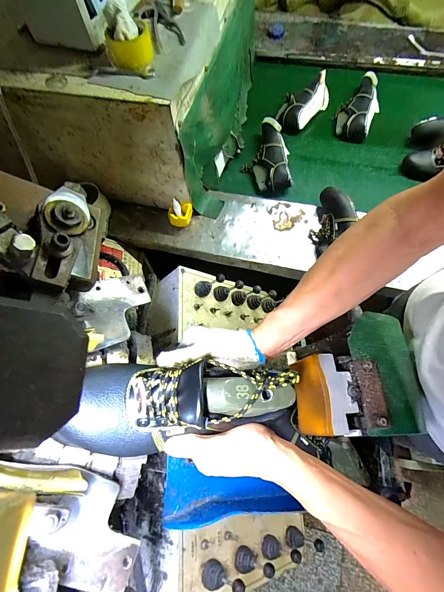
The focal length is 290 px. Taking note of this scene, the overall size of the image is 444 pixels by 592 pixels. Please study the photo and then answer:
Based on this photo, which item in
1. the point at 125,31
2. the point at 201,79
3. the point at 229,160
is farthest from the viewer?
the point at 229,160

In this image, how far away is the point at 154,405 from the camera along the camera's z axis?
0.303 m

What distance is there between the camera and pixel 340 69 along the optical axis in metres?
1.142

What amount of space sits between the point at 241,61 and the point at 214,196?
0.565 m

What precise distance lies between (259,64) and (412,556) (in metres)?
1.537

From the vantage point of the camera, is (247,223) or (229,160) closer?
(247,223)

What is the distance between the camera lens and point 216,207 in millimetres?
916

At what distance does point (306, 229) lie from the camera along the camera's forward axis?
2.844 ft

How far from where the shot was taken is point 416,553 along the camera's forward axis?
0.274 metres

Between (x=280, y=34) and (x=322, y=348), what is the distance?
1.395 m

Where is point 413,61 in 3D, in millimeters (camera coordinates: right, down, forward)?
(732, -896, 1104)

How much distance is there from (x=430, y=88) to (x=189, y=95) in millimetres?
1033

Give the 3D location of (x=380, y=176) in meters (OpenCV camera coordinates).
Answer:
(0.544, -0.410, 0.992)

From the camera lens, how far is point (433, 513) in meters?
1.178

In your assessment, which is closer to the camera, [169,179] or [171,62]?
[171,62]

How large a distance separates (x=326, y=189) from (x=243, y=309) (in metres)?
0.421

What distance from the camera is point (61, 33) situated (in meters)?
0.630

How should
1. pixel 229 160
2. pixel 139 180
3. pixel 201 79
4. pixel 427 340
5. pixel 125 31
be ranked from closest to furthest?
pixel 427 340, pixel 125 31, pixel 201 79, pixel 139 180, pixel 229 160

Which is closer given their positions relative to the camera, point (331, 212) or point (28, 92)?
point (28, 92)

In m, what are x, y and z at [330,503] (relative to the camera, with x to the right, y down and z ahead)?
(0.111, 0.214, 0.297)

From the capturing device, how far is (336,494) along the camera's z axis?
0.305 m

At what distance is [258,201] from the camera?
2.978 ft

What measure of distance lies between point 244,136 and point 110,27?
0.554 metres
